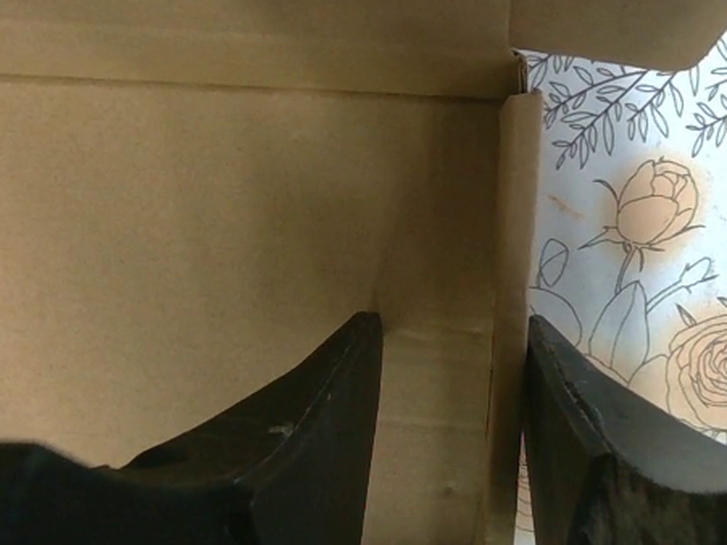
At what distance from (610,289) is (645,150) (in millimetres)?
31

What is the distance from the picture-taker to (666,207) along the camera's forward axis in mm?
141

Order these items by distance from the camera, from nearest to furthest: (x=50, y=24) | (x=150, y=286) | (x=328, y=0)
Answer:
(x=328, y=0), (x=50, y=24), (x=150, y=286)

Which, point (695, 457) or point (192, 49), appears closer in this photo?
point (695, 457)

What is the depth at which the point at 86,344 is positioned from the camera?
0.169m

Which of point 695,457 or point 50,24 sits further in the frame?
point 50,24

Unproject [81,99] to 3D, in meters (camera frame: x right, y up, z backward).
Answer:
(-0.061, 0.038, -0.161)

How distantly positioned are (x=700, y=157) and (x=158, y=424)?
0.443 feet

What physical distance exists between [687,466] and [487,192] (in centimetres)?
8.6

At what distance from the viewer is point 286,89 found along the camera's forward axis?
0.151 meters

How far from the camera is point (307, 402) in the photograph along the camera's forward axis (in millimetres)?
97

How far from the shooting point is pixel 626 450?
2.94 inches

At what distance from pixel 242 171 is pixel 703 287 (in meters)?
0.103

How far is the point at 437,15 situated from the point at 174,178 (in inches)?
2.93

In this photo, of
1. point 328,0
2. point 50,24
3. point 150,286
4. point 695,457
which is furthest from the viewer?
point 150,286

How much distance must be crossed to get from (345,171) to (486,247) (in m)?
0.034

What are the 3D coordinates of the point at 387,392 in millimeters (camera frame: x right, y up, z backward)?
(6, -26, -156)

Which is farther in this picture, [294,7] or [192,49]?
[192,49]

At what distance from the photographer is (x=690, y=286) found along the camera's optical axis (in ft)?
0.468

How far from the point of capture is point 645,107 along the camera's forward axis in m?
0.139

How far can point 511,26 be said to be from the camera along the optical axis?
0.367 feet

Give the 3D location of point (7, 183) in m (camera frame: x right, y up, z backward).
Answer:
(-0.080, 0.020, -0.167)

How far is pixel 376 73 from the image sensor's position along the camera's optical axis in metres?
0.138
